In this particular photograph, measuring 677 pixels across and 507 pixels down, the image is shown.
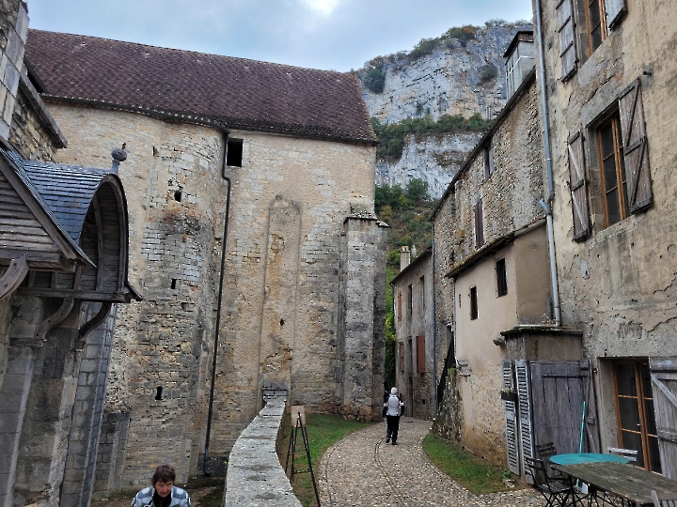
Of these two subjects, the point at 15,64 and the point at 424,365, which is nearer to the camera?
the point at 15,64

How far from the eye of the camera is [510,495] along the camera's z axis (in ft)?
20.3

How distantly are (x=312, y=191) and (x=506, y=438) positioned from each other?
32.5 feet

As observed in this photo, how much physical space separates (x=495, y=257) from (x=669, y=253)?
3310 mm

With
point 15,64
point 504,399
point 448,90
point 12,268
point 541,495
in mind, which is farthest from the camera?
point 448,90

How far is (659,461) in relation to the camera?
541 centimetres

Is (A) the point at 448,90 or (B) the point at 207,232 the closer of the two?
(B) the point at 207,232

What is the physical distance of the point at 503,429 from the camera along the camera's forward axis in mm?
7610

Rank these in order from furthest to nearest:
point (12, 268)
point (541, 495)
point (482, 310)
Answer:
point (482, 310) > point (541, 495) > point (12, 268)

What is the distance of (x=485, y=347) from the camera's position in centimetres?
869

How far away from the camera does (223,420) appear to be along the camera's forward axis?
43.9 ft

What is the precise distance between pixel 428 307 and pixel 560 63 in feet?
37.7

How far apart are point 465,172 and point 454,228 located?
195 centimetres

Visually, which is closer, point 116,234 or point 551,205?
point 116,234

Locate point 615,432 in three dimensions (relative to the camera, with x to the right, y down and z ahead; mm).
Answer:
(3504, 2265, 6014)

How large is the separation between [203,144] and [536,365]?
1080 cm

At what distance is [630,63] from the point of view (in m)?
5.95

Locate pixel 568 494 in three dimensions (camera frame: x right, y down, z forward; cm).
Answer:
(238, 250, 494)

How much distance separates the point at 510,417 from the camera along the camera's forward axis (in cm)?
715

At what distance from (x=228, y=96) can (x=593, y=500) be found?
48.8 ft

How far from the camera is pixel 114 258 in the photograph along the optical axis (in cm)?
619

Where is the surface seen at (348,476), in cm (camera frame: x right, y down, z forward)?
(16, 349, 752)

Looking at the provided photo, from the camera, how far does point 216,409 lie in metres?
13.4
